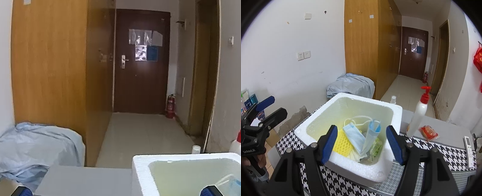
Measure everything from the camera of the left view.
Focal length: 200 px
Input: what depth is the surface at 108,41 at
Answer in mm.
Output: 2818 mm
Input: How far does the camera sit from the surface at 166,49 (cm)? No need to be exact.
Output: 375 cm
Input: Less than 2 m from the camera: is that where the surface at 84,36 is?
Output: yes
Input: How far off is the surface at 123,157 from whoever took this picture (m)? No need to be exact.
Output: 2.14 m
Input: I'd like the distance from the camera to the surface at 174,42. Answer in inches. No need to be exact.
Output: 146 in
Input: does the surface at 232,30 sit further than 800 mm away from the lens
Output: yes
